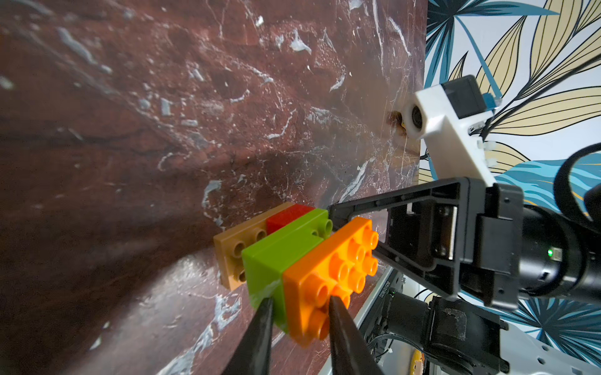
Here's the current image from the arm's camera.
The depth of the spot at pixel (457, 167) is 15.9 centimetres.
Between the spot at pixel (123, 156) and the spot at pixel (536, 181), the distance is 68.7 centimetres.
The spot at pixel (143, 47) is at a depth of 9.0 centimetres.
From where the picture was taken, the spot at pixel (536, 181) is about 45.1 centimetres away.
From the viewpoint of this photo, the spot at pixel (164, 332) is 10.6 centimetres away.
